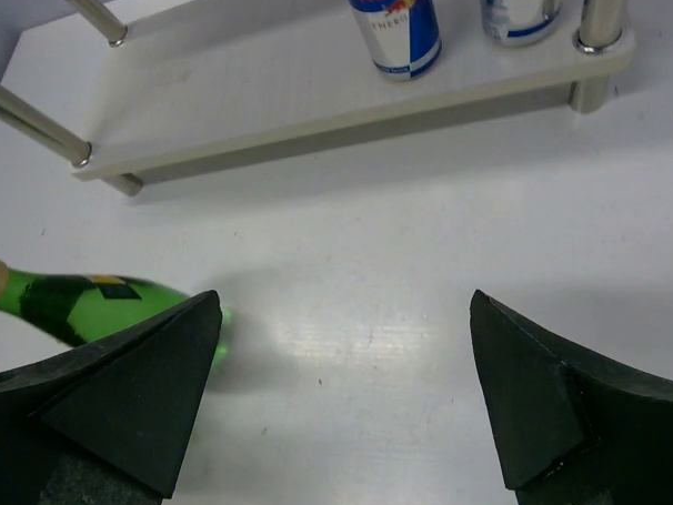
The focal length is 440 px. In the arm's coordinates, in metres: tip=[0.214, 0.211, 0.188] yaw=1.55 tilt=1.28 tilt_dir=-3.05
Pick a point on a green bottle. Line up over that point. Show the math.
Green bottle: at (79, 309)
Spot straight below the gripper: (445, 368)
Offset right in the image ≈ -0.200 m
Offset up in the image ≈ 0.027 m
Image right, in the arm's axes = (cos(yaw), sin(yaw)) = (cos(1.55), sin(1.55)) = (0.021, 1.000)
Image up, in the arm's axes = (-sin(yaw), cos(yaw)) = (-1.000, 0.021)
Move = offset right · image right + offset up · image up = -0.200 · (0.021, 1.000) + 0.027 · (-1.000, 0.021) = (-0.031, -0.199) m
Goal = tip + move = (0.214, 0.211) + (-0.031, -0.199) = (0.183, 0.012) m
Length of the move = √((-0.031)² + (-0.199)²) = 0.201 m
Lined up already (within 0.02 m)? 0.201 ≥ 0.02, so no
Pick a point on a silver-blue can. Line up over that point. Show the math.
Silver-blue can: at (521, 14)
Spot straight below the gripper: (445, 368)
Offset right in the image ≈ 0.081 m
Offset up in the image ≈ 0.210 m
Image right, in the arm's axes = (cos(yaw), sin(yaw)) = (cos(1.55), sin(1.55)) = (0.021, 1.000)
Image up, in the arm's axes = (-sin(yaw), cos(yaw)) = (-1.000, 0.021)
Move = offset right · image right + offset up · image up = 0.081 · (0.021, 1.000) + 0.210 · (-1.000, 0.021) = (-0.208, 0.085) m
Goal = tip + move = (0.214, 0.211) + (-0.208, 0.085) = (0.006, 0.296) m
Length of the move = √((-0.208)² + 0.085²) = 0.225 m
Lined up already (within 0.02 m)? 0.225 ≥ 0.02, so no
